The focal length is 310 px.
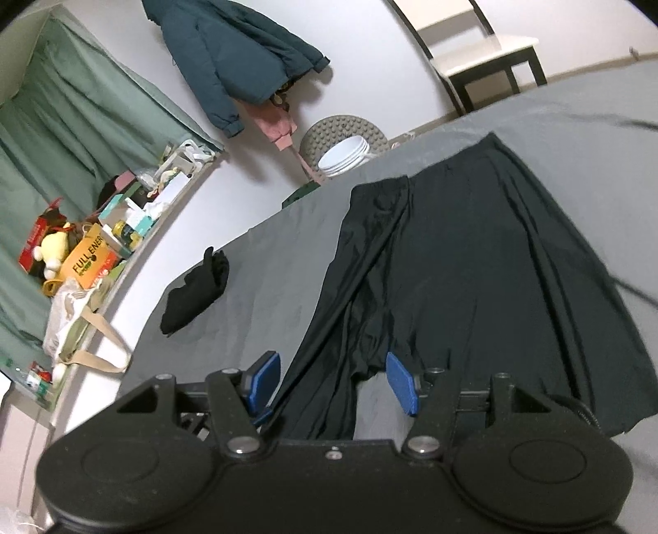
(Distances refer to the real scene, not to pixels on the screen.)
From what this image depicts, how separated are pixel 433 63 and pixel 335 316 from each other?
119.8cm

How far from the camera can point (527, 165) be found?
0.273 meters

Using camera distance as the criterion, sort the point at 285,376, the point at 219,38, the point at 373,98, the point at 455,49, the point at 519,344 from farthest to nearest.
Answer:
1. the point at 373,98
2. the point at 455,49
3. the point at 219,38
4. the point at 285,376
5. the point at 519,344

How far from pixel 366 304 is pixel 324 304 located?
5.9 centimetres

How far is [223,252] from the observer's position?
0.681m

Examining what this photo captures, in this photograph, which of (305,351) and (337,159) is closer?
(305,351)

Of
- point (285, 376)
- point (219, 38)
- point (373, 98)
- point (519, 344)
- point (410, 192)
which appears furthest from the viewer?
point (373, 98)

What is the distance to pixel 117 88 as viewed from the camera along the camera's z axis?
84.6 cm

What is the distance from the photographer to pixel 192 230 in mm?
1034

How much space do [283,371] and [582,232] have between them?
0.326 meters

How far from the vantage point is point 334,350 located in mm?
295

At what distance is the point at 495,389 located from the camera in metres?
0.075

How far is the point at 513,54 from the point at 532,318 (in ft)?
3.486

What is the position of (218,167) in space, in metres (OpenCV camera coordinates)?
(-0.520, -0.531, 1.222)

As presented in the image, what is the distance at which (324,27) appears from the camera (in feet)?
3.396

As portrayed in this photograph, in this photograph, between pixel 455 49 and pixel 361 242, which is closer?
pixel 361 242

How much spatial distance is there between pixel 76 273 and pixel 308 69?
1.283 metres

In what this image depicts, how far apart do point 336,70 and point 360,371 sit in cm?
148.2

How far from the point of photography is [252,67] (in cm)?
94.9

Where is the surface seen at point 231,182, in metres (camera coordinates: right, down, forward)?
(-0.468, -0.470, 1.281)

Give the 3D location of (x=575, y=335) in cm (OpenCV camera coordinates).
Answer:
(16.0, 3.3, 15.3)

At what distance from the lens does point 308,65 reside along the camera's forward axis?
1.095m
